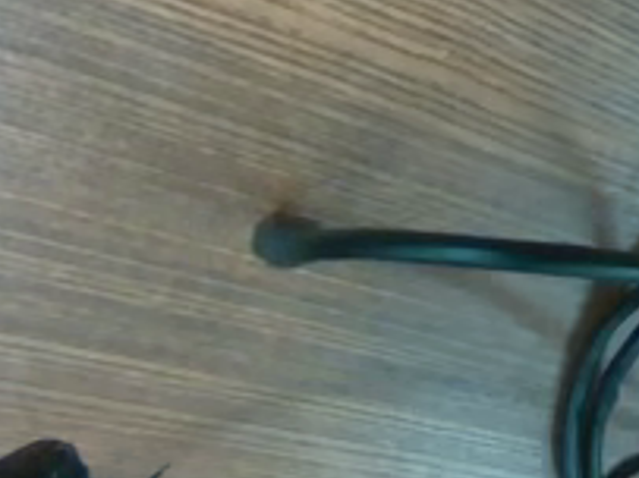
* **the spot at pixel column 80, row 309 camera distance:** 0.26m
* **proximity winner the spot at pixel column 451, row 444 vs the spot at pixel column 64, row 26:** the spot at pixel column 64, row 26
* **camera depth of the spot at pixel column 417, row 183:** 0.26m
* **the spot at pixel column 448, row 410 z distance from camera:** 0.29m
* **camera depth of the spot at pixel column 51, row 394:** 0.27m
